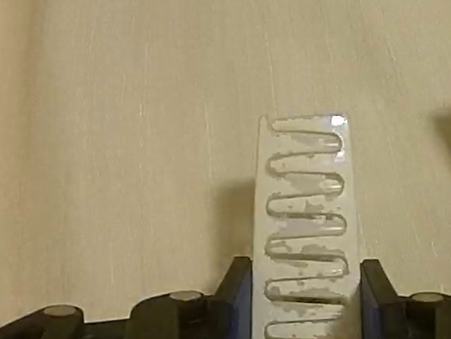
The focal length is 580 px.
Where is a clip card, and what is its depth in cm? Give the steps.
Pixel: (305, 258)
Edges: (252, 264), (360, 263)
Apparent span = √((360 - 252)² + (264 - 263)²) = 108 px
Physical span ≈ 2.7 cm
Distance = focal length · physical span / apparent span = 580 · 2.7 / 108 = 14.5 cm
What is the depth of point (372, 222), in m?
0.203
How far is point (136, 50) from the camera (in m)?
0.242
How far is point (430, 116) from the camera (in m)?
0.229
